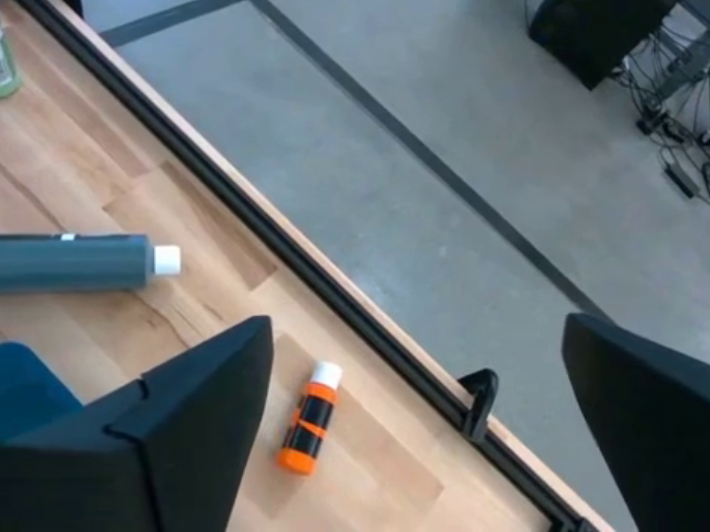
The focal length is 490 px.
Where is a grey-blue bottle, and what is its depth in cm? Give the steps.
Location: (12, 262)
Endpoints: (69, 235), (69, 290)
Size in the image = 290 - 235 = 55 px
Actual size ≈ 4.8 cm
Depth = focal length × actual size / size in the image = 490 × 4.8 / 55 = 42.8 cm
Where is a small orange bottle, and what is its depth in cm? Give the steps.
Location: (317, 402)
Endpoints: (293, 470), (328, 363)
Size in the image = √((328 - 293)² + (470 - 363)²) = 113 px
Actual size ≈ 9.8 cm
Depth = focal length × actual size / size in the image = 490 × 9.8 / 113 = 42.5 cm
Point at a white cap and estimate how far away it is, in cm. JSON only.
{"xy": [166, 253], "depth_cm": 45.3}
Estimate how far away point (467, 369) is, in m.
1.55
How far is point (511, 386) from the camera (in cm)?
158.1
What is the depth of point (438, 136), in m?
1.98
